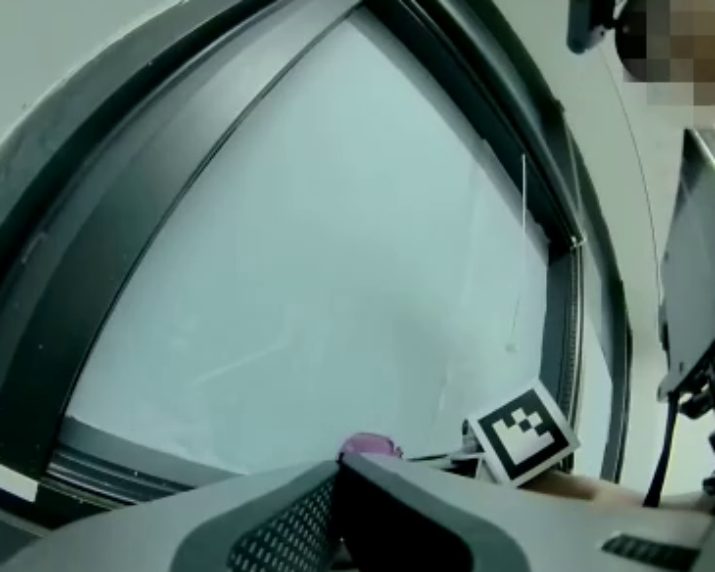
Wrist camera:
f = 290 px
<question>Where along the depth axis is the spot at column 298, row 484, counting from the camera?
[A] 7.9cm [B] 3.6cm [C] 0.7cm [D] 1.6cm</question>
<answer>A</answer>
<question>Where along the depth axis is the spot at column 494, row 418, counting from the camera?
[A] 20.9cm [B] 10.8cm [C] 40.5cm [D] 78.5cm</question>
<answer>A</answer>
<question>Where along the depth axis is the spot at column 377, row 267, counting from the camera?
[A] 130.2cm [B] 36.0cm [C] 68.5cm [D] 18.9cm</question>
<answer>B</answer>
